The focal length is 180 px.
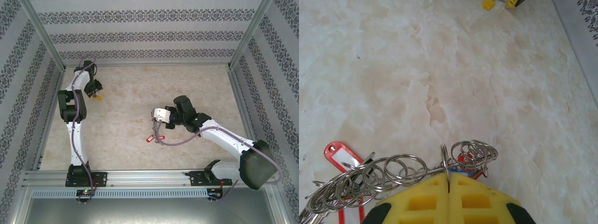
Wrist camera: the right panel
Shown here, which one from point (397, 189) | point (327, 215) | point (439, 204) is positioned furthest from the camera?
point (397, 189)

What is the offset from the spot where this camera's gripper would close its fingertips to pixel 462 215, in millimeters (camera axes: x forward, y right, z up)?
(-36, 4, 3)

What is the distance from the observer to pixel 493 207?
6.1 cm

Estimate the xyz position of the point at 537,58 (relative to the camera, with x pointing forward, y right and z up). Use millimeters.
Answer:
(415, 202, 126)

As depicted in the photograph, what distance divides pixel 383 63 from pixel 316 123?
113 mm

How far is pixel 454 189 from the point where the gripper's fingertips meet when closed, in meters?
0.02

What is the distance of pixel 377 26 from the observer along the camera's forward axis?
27.3 centimetres

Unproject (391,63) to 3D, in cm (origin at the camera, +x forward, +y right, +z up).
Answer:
(26.2, -8.2, 7.3)

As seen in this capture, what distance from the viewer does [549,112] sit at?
36.7 cm

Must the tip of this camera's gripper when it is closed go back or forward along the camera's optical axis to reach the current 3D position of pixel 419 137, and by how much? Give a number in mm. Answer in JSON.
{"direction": "forward", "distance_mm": 148}

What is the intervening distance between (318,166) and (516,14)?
19.42 inches

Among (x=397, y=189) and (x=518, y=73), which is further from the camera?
(x=518, y=73)

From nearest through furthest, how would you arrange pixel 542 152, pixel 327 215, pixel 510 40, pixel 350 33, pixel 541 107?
1. pixel 327 215
2. pixel 350 33
3. pixel 542 152
4. pixel 541 107
5. pixel 510 40

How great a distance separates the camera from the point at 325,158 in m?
0.19

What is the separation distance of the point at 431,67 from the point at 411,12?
0.11 m

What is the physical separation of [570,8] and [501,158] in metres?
0.55

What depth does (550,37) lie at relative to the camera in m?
0.47

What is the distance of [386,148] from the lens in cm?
22.1

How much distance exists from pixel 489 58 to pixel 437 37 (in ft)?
0.35

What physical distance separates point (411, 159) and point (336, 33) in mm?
195

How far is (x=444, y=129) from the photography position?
0.26 meters

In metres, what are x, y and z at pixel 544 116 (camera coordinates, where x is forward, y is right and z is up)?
(0.358, 0.188, -0.004)

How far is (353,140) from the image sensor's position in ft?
0.68

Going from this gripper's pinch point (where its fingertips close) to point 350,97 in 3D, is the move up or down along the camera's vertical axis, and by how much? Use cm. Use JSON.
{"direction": "up", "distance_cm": 5.6}

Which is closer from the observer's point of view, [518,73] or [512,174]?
[512,174]

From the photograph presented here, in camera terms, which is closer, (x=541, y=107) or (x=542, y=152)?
(x=542, y=152)

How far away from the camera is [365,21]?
0.27 m
